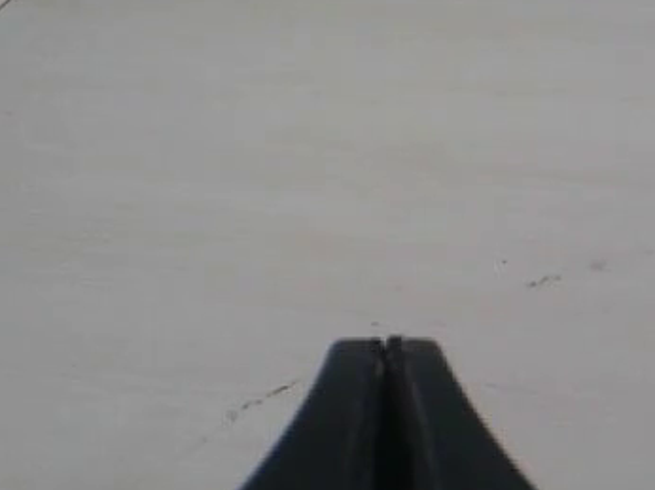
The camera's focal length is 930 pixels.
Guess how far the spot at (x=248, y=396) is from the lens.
345 mm
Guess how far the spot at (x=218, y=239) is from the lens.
412 mm
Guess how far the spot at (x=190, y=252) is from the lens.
407 mm
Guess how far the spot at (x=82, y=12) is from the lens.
590 mm
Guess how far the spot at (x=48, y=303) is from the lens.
390 mm
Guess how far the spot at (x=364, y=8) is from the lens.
569 mm
